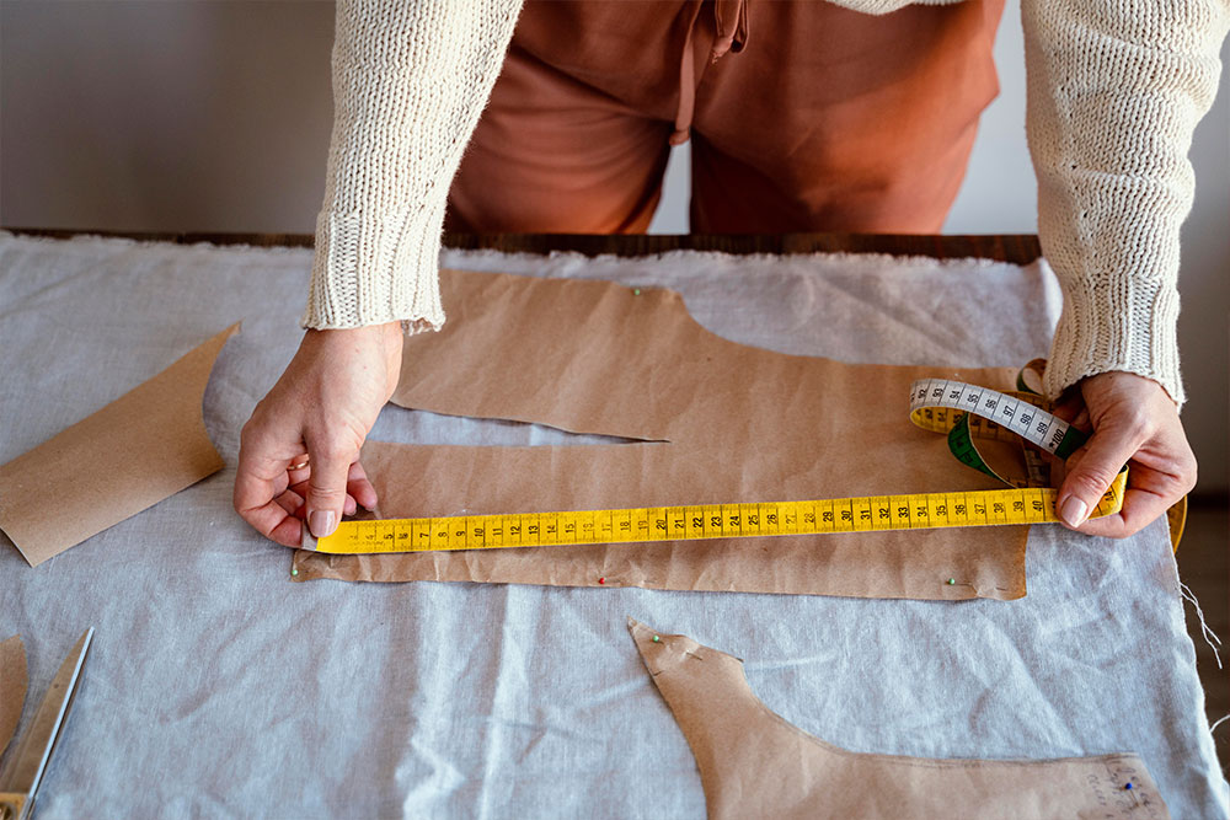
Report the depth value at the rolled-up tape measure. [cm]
Roughly 68.9 centimeters.
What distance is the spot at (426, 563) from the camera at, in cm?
Roughly 68.9 centimeters from the viewpoint.
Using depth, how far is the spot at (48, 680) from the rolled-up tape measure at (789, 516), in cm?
Around 37.8 centimeters, point to point.
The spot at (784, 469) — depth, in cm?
Around 72.3 centimeters.
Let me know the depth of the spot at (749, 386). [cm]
It's roughly 76.7 centimeters from the lens.
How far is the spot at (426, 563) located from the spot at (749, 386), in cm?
The distance is about 21.3 centimeters.
